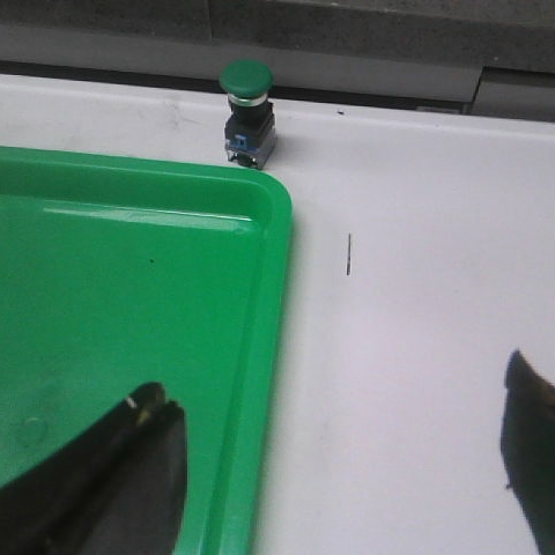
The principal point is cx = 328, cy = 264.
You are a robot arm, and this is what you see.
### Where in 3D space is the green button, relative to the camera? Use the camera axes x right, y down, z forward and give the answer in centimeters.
(-5.8, -13.2, 40.4)

